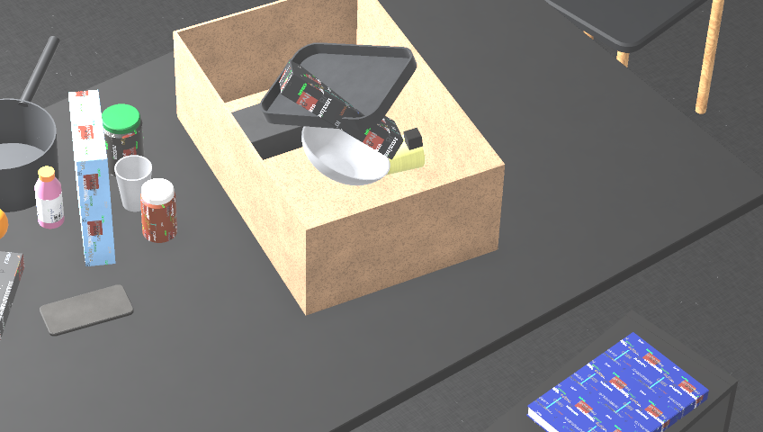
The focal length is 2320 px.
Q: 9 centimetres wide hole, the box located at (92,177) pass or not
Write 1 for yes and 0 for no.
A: 1
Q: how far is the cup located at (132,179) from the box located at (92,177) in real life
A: 27 centimetres
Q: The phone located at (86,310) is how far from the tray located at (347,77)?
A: 66 centimetres
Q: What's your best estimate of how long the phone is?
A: 16 centimetres
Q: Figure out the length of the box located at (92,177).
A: 33 centimetres
